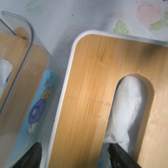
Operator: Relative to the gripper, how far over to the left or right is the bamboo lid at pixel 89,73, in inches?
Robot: right 0.5 inches
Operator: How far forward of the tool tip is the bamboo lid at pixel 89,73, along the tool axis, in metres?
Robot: 0.024 metres
